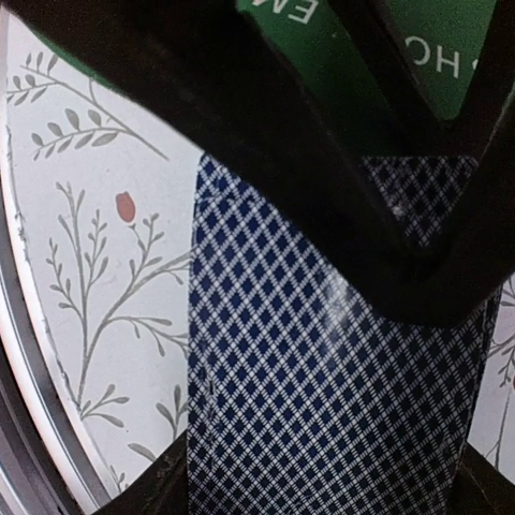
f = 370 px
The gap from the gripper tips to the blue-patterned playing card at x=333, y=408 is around 3.3 cm.
